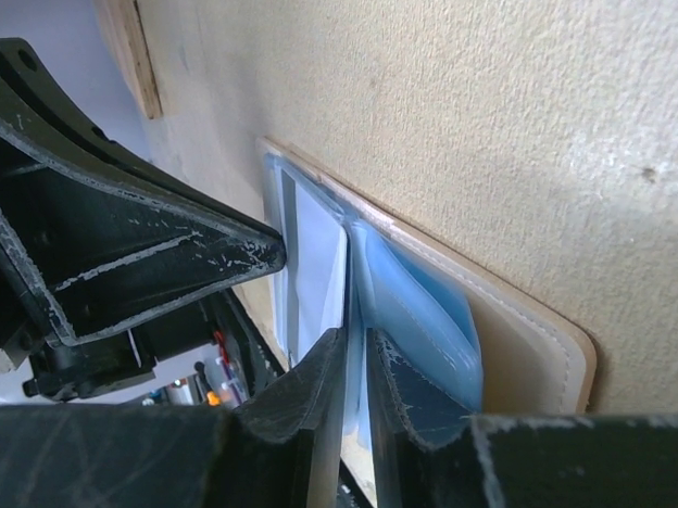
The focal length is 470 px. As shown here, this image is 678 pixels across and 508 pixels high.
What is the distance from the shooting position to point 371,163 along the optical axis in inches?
4.92

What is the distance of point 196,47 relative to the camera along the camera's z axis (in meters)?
0.249

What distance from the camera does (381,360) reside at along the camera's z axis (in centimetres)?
10.8

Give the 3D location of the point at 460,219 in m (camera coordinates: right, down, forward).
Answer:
(0.026, -0.007, 0.099)

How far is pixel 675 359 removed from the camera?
0.213ft

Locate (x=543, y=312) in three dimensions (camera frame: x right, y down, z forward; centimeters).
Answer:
(3.8, 1.1, 8.5)

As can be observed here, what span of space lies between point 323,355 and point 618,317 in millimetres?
64

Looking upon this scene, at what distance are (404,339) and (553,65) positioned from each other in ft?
0.253

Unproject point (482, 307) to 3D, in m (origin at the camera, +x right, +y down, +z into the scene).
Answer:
(0.031, 0.012, 0.100)

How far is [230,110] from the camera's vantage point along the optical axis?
228 millimetres

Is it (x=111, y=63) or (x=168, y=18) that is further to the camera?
(x=111, y=63)

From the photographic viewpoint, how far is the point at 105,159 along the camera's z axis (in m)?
0.170

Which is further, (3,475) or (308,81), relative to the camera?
(308,81)

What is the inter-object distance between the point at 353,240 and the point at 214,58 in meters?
0.140

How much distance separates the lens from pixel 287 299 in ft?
0.672

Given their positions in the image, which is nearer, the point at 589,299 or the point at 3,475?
the point at 3,475

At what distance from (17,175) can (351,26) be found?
11.6 cm

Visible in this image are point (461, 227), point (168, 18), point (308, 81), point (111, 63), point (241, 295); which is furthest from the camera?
point (111, 63)

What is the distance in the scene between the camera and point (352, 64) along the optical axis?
11.8 centimetres

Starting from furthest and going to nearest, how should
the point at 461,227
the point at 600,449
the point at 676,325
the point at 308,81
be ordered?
the point at 308,81 > the point at 461,227 > the point at 676,325 > the point at 600,449

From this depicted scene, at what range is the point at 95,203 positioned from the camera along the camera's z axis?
0.539 ft

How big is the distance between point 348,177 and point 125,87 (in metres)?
0.565

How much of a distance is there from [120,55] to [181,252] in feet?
1.162
